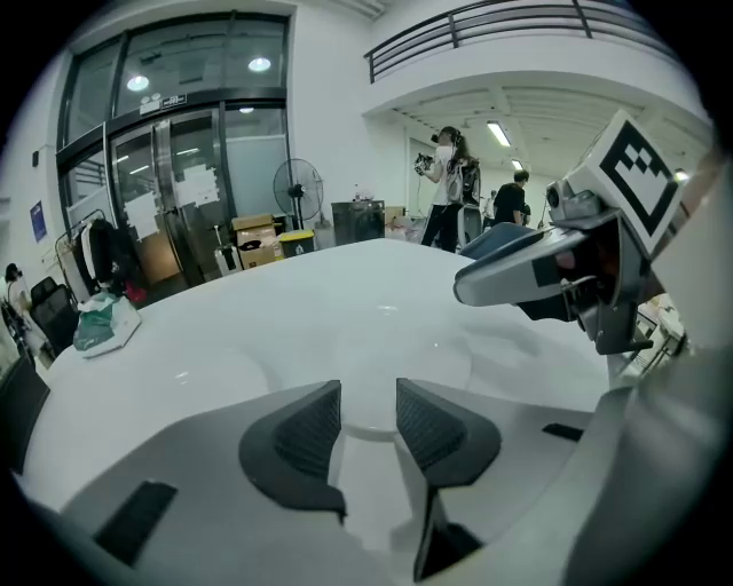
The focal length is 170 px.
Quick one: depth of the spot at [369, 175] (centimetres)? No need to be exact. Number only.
264
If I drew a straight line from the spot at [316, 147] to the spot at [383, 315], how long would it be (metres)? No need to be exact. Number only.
2.88
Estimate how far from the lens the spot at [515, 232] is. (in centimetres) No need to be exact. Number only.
51
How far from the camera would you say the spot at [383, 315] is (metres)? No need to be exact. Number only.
0.21
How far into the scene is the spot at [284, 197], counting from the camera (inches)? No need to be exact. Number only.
91
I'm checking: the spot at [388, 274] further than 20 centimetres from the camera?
Yes
